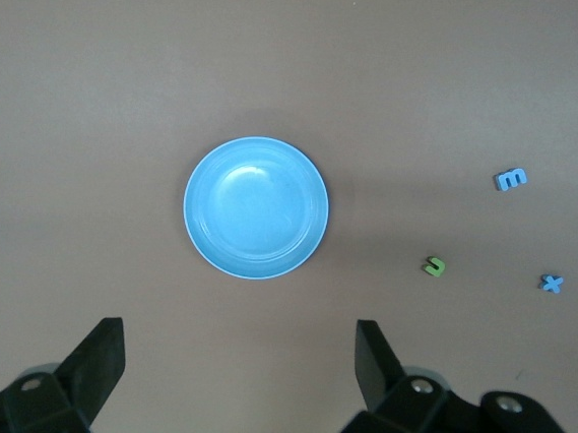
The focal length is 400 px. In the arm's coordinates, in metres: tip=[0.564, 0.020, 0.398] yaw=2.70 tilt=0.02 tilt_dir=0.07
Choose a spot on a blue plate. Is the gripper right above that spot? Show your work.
Blue plate: at (255, 196)
Spot straight below the gripper: (261, 210)
Error right in the image ~ -0.008 m
Error up in the image ~ 0.020 m
Image right, in the arm's axes = (cos(yaw), sin(yaw)) = (cos(2.70), sin(2.70)) = (-0.904, 0.427)
Image up, in the arm's axes = (-sin(yaw), cos(yaw)) = (-0.427, -0.904)
Move = error right * image right + error up * image up = -0.008 * (-0.904, 0.427) + 0.020 * (-0.427, -0.904) = (-0.001, -0.021) m
New position = tip + move = (0.564, 0.020) + (-0.001, -0.021) = (0.563, -0.001) m
Distance to move = sqrt((-0.001)**2 + (-0.021)**2) = 0.021 m
Lined up (within 0.02 m)? 0.021 >= 0.02, so no
